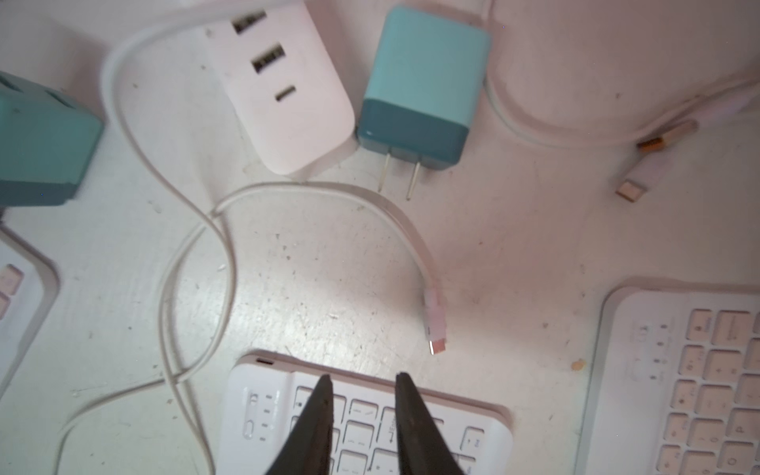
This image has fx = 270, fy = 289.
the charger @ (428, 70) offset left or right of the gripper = right by 2.2 cm
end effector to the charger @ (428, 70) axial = 5.1 cm
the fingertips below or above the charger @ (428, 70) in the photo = below
